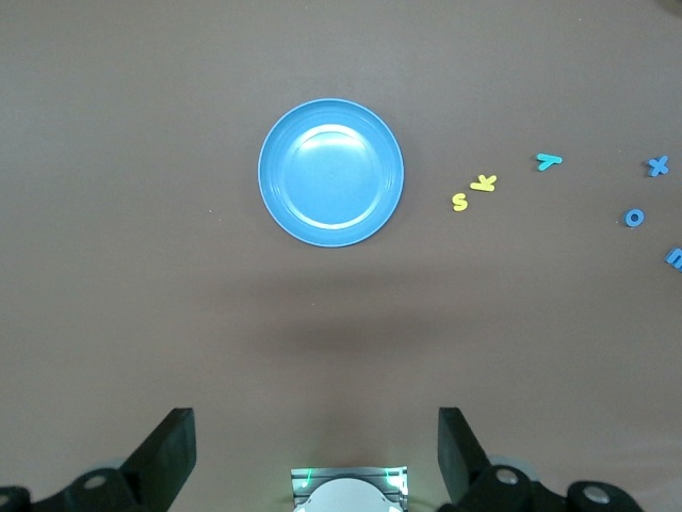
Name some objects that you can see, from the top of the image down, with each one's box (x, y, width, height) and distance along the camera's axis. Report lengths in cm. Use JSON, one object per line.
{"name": "blue plate", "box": [259, 98, 145, 149], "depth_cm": 57.6}
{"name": "yellow letter", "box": [470, 175, 27, 17], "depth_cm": 58.0}
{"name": "yellow letter", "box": [452, 193, 16, 18], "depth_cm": 58.6}
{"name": "blue letter", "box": [623, 209, 22, 19], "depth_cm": 58.5}

